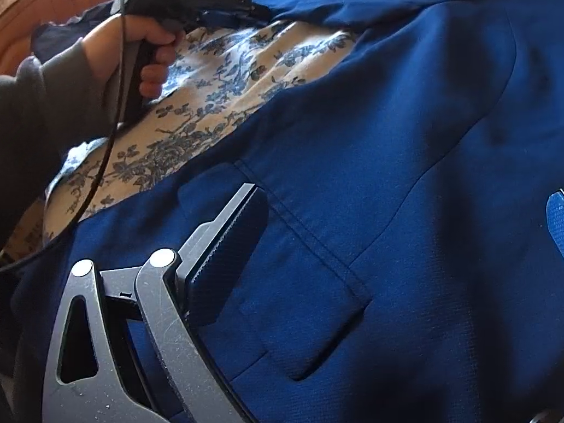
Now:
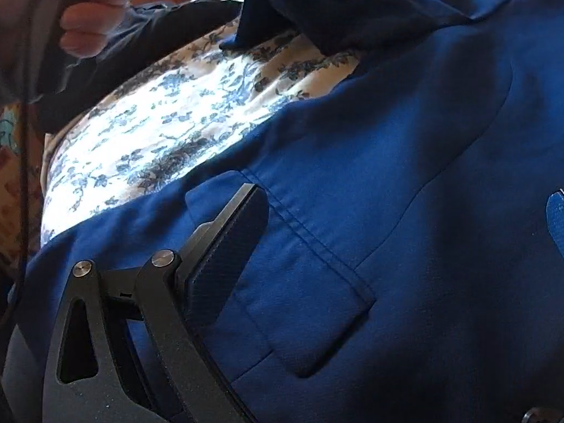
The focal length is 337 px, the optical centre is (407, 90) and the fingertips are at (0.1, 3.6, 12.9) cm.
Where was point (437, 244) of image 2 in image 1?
[436, 238]
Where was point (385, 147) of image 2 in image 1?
[381, 133]
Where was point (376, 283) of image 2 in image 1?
[371, 281]
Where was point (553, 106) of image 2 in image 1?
[559, 87]
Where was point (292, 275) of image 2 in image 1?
[285, 272]
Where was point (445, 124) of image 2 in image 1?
[445, 108]
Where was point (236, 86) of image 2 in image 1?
[233, 75]
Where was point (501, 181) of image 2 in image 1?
[505, 169]
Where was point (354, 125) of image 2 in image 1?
[349, 110]
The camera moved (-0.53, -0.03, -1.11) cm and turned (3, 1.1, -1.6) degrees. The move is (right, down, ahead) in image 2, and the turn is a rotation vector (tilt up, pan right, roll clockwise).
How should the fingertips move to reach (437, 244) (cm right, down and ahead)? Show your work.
Match in image 1: (436, 238)
Lens distortion: too large to triangulate
Depth by eye ≈ 13.1 cm
Right of the camera ≈ 1.3 cm
Down from the camera ≈ 6.5 cm
Offset = (right, down, depth) - fingertips = (1.3, 6.5, 13.1) - (0.1, 3.6, 12.9) = (1.2, 2.9, 0.2) cm
Would the fingertips close on that exact spot? no
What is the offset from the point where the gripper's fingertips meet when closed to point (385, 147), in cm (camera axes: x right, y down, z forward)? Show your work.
Match in image 1: (381, 133)
Lens distortion: small
With the camera's turn undone = (381, 133) rotated by (-3, -1.1, 1.6) degrees = (373, 150)
Disparity in x = 373 - 385 = -12 px
Pixels from centre = 373 - 407 = -34 px
Depth = (focal length * move right - pixels from centre * move ahead) / disparity = (337 * (-0.53) - (-34) * (-1.11)) / (-12) = (-178.61 - 37.74) / (-12) = -216.35 / (-12) = 18.0 cm
Right of the camera = (x - centre x) * depth / focal length = (385 - 407) * 18.0 / 337 = -1.2 cm
Down from the camera = (y - centre y) * depth / focal length = (147 - 90) * 18.0 / 337 = 3.0 cm
Offset = (right, down, depth) - fingertips = (-1.2, 3.0, 18.0) - (0.1, 3.6, 12.9) = (-1.3, -0.6, 5.1) cm
Would the fingertips close on that exact spot? no
